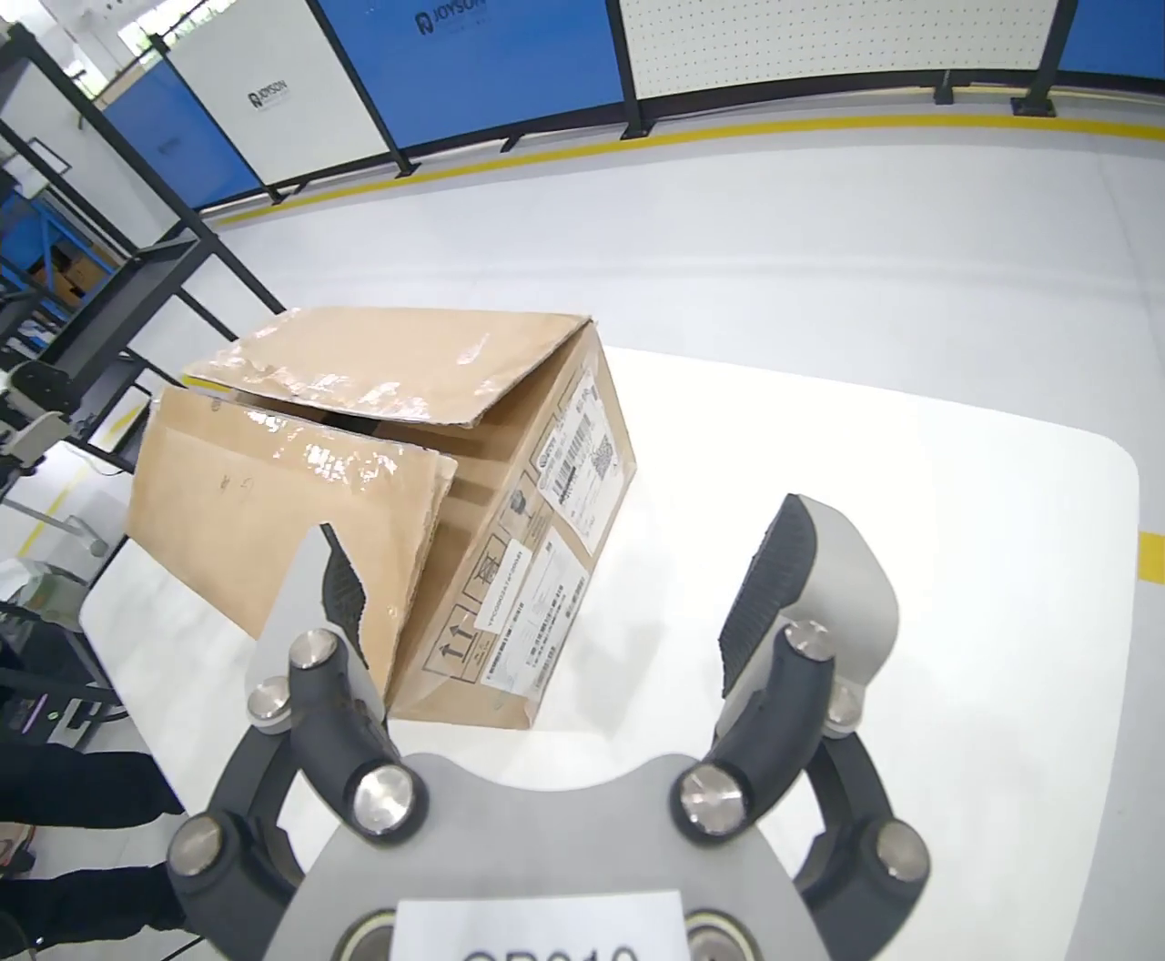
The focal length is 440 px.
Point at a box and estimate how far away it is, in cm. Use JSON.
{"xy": [366, 365], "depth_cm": 26.9}
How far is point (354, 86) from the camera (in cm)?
222.3
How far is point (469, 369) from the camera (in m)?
0.24
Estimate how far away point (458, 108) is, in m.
2.22
